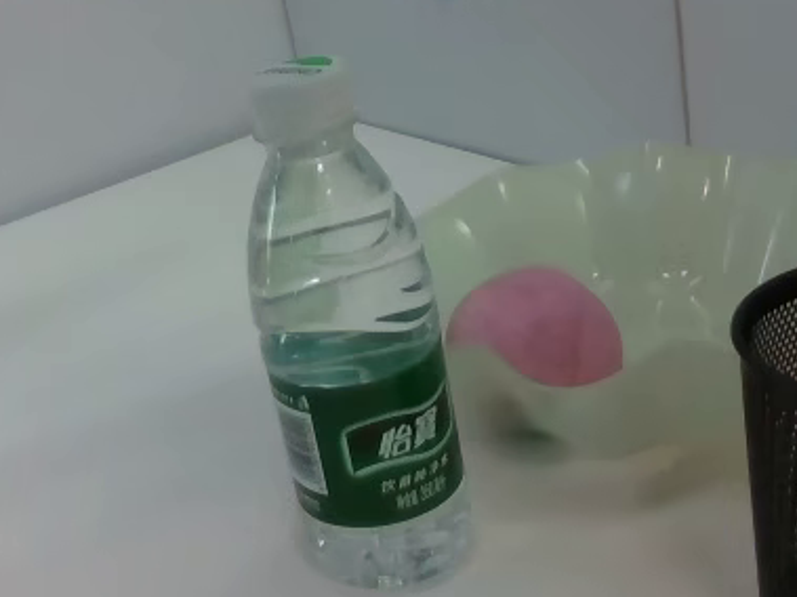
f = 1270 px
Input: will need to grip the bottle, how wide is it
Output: 57 millimeters
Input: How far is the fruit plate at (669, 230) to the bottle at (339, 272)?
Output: 248 millimeters
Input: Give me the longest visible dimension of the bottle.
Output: 176 millimeters
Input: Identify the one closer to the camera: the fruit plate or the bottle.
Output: the bottle
